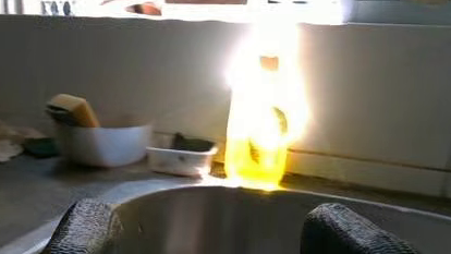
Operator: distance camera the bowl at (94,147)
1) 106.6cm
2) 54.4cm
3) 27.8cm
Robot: 2
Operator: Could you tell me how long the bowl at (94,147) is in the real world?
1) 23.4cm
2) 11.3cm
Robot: 2
